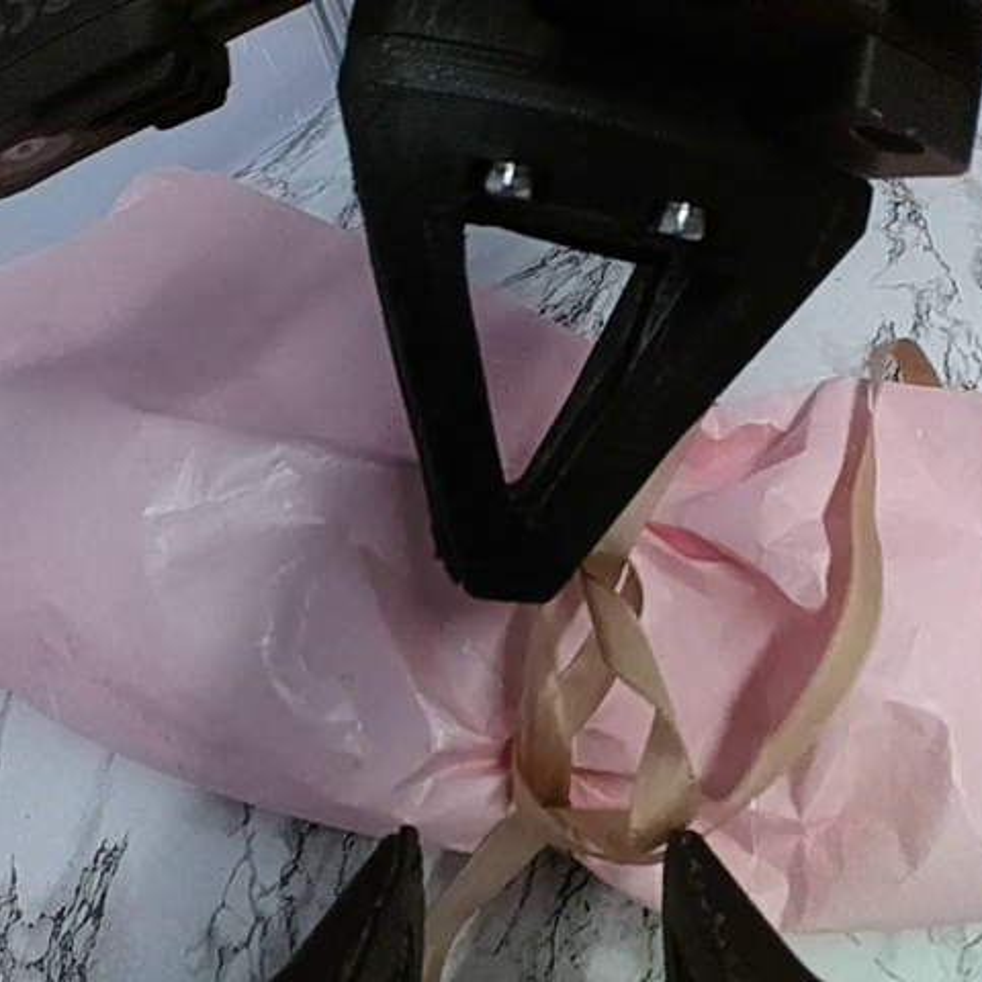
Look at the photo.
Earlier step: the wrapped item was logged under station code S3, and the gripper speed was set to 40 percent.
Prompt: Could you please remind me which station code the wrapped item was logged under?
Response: Station code S3

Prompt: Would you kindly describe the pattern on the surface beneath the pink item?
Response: White marble with dark veins

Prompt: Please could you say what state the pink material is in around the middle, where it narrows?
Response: Gathered and tied

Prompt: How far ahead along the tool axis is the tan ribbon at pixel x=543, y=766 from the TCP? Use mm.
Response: Roughly 25 millimetres.

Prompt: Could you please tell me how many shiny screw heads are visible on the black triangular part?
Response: There are two shiny screw heads.

